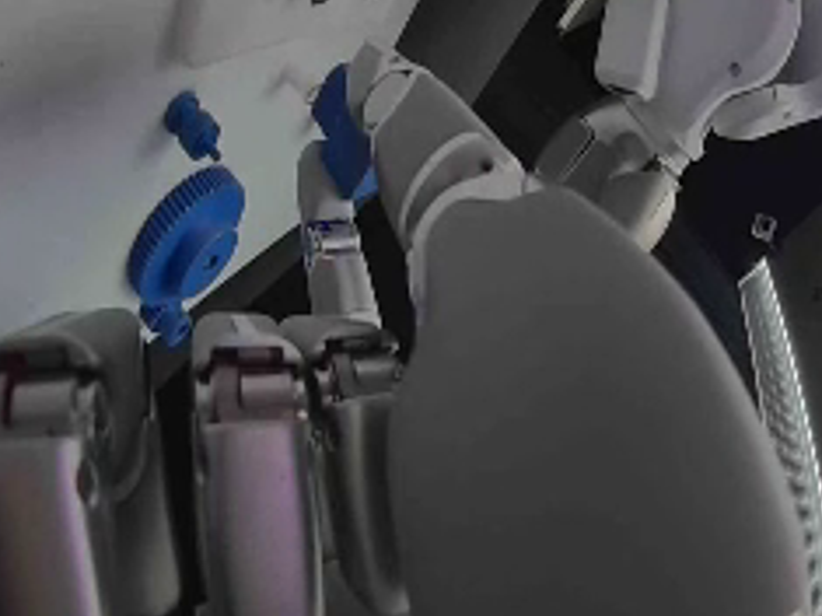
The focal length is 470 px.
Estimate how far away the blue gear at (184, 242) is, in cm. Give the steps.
True size ≈ 5.8 cm
Opposite edges: (138, 289), (240, 188)
Apparent size = √((240 - 138)² + (289 - 188)²) = 144 px
Depth = focal length × true size / apparent size = 470 × 5.8 / 144 = 18.9 cm
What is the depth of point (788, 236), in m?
2.690
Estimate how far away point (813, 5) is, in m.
0.214
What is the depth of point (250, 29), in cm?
14.3
